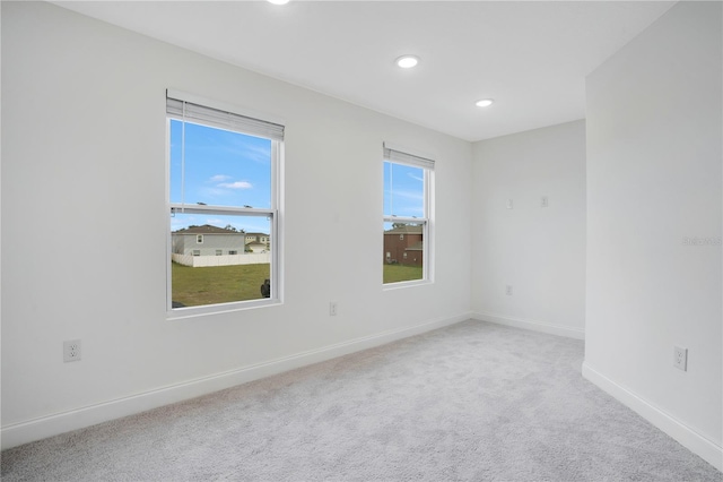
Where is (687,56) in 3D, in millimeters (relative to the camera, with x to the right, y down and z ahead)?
(1756, -995, 1967)

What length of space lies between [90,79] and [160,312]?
4.87 ft

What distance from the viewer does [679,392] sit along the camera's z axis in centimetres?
203

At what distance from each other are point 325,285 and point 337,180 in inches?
38.5

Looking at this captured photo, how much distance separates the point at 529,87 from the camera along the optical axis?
10.3ft

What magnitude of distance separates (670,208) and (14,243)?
3629 millimetres

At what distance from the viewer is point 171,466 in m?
1.79

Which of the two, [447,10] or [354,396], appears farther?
[354,396]

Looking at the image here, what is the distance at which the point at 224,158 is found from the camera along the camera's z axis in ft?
9.28

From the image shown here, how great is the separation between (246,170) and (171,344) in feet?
4.60

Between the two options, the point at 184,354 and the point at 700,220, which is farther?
the point at 184,354

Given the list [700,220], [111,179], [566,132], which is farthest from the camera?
[566,132]

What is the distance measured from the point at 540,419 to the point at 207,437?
1993mm

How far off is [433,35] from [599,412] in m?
2.65

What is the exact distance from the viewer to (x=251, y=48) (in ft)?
8.23

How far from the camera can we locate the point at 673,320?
207cm

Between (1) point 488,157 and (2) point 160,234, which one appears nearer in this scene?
(2) point 160,234

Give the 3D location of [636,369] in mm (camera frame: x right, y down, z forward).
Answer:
(1790, 834, 2375)

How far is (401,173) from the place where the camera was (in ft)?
13.9

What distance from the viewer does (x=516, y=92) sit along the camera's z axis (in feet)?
10.7

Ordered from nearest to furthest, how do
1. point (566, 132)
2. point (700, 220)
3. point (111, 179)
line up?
point (700, 220) < point (111, 179) < point (566, 132)

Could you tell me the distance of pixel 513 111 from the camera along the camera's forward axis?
3.76 meters

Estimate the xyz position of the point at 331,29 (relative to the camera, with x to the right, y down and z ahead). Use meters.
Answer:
(-0.19, -1.32, 2.29)
